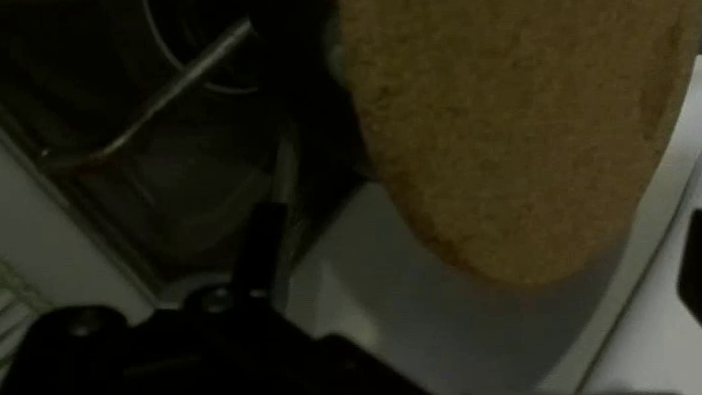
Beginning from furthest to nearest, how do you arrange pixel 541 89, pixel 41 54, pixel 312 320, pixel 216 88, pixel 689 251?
pixel 312 320 → pixel 216 88 → pixel 41 54 → pixel 541 89 → pixel 689 251

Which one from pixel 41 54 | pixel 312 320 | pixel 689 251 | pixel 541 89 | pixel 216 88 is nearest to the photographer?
pixel 689 251

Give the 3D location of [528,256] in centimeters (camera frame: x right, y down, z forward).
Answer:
(5.3, 1.8, 22.0)

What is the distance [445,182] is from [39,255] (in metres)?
0.137

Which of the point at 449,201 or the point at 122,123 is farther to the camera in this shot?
the point at 122,123

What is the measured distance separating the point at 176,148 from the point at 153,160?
1.2 centimetres

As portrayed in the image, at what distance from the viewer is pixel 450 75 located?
0.169 metres

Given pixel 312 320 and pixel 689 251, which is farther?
pixel 312 320

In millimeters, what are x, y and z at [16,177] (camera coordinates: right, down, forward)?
(-104, -6, 226)

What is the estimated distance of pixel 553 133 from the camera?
212mm

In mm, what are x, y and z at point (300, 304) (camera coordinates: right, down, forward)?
(-23, 48, 332)

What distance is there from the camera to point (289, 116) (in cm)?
26.6

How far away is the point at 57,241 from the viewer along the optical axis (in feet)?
0.787

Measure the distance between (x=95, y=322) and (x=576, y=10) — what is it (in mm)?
157

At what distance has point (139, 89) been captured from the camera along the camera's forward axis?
270 mm

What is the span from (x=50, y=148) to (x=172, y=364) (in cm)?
14.6

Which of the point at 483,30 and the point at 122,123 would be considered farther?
the point at 122,123

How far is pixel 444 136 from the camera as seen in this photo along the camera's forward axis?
17.4cm

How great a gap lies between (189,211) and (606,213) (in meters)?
0.156

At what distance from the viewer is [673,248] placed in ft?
0.996

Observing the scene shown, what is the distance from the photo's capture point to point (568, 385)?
0.328 metres

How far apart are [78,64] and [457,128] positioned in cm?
14.1

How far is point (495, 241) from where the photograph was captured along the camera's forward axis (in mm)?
204
